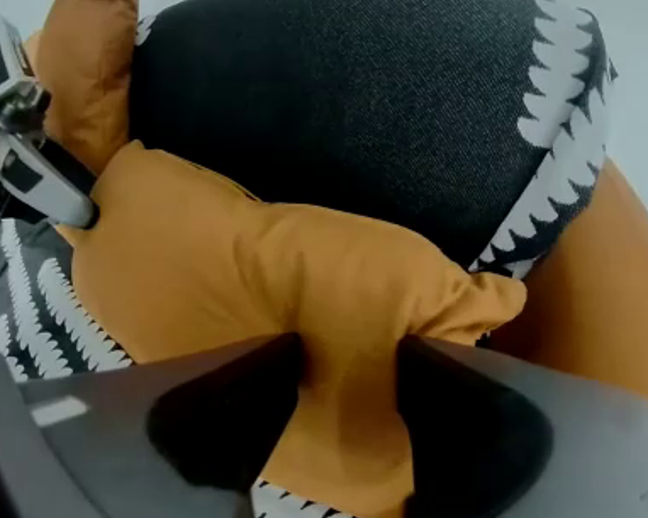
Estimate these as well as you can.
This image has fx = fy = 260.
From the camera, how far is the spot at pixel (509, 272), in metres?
0.160 metres

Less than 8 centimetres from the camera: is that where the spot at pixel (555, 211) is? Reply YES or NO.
NO

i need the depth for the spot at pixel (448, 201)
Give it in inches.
6.9 inches

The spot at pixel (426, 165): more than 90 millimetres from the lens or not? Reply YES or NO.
YES

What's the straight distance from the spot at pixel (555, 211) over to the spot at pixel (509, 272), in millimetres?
55 millimetres

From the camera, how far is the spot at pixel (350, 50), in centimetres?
14.7 centimetres

